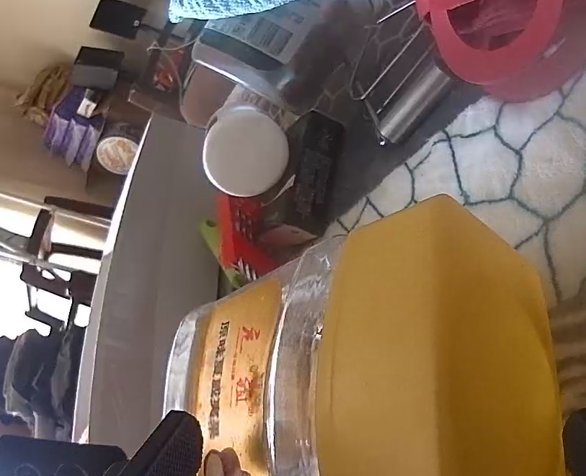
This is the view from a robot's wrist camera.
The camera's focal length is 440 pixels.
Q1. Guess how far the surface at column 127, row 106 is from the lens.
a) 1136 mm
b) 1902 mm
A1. b

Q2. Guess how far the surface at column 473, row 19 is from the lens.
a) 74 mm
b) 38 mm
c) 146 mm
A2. c

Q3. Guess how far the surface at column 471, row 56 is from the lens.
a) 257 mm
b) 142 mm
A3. b

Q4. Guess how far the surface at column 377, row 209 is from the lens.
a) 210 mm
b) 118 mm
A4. a

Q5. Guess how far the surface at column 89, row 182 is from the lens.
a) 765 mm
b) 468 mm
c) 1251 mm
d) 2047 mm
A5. d

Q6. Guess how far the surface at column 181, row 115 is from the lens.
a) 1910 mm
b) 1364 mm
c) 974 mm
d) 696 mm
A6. b

